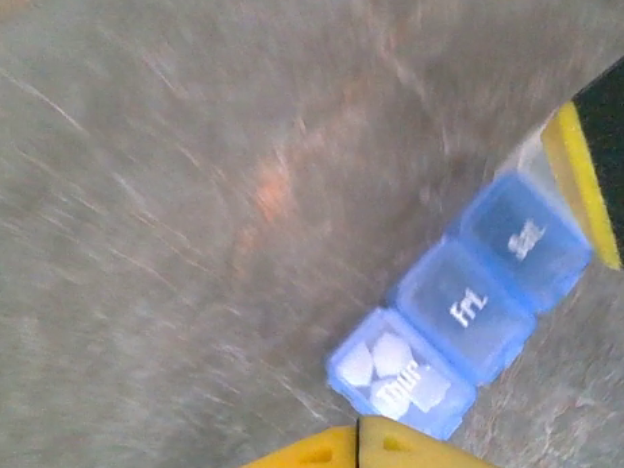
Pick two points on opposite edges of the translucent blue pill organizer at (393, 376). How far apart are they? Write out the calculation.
Actual size ≈ 4.2 cm
Edges: (350, 337), (452, 431)
Apparent size = √((452 - 350)² + (431 - 337)²) = 139 px
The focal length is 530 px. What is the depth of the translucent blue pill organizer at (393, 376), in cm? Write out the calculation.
Distance = focal length · actual size / apparent size = 530 · 4.2 / 139 = 16.0 cm
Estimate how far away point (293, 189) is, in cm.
17.3
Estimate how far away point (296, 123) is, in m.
0.175
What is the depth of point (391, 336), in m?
0.155
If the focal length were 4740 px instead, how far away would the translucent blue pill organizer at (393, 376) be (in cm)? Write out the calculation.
Distance = focal length · actual size / apparent size = 4740 · 4.2 / 139 = 143.2 cm
